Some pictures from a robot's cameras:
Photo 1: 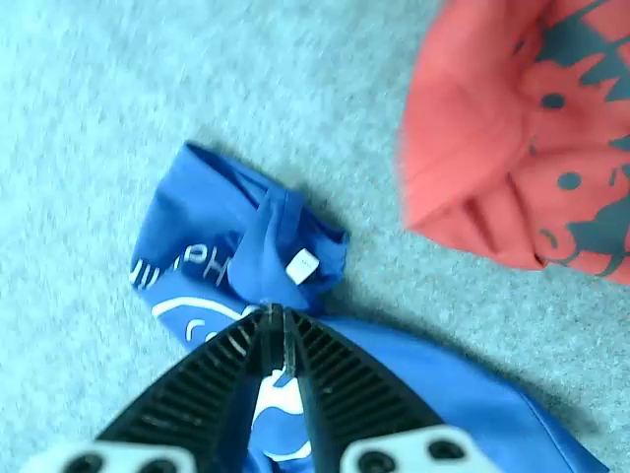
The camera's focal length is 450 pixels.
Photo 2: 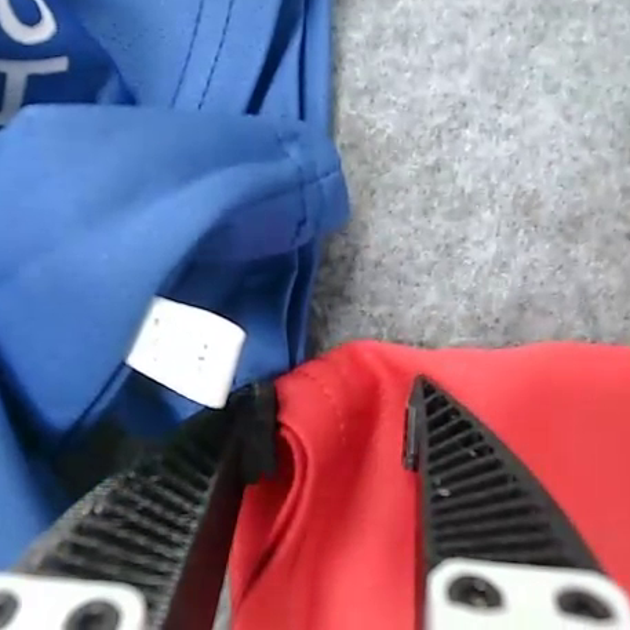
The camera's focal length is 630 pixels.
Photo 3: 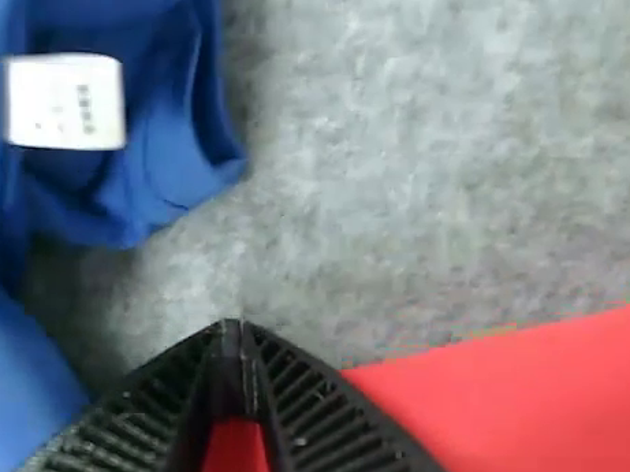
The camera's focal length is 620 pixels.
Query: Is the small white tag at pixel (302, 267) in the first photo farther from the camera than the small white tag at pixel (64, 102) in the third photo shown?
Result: yes
